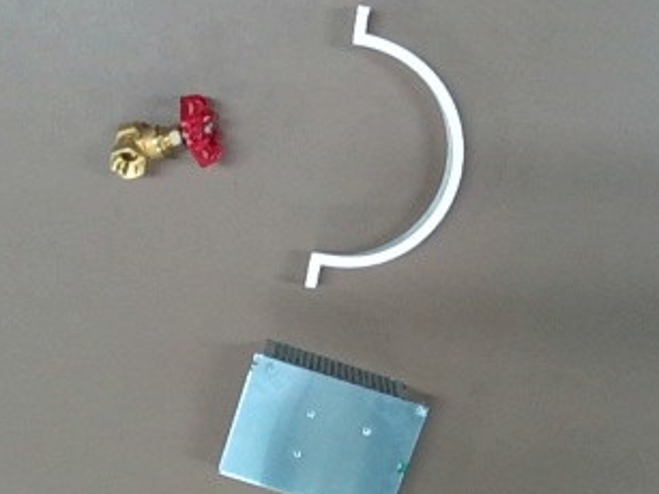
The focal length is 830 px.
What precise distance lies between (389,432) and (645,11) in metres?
0.34

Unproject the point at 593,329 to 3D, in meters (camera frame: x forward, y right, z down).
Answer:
(0.626, 0.194, 0.061)

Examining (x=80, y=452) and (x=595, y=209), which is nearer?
(x=595, y=209)

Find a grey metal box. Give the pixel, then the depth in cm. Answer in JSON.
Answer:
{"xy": [323, 432], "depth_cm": 60.2}

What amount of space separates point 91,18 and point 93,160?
0.10 m

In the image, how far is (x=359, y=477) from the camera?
0.61 metres

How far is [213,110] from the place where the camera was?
1.933 feet

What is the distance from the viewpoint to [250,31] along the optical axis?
1.903 feet

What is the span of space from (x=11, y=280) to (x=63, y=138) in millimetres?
117

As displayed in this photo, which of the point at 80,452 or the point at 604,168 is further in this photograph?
the point at 80,452

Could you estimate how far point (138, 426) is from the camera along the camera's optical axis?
64.2 centimetres

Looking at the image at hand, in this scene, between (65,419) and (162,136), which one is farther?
(65,419)

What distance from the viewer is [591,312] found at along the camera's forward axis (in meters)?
0.62

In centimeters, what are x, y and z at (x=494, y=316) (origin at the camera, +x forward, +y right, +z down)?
(62.4, 12.1, 5.1)

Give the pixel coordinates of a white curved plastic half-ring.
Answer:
[454, 149]

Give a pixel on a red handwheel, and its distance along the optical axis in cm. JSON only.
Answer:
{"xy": [202, 132], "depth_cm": 55.4}

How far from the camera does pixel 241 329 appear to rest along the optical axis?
0.63m

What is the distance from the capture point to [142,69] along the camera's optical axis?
585 millimetres

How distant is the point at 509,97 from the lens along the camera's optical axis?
590 mm

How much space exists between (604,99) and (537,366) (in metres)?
0.20
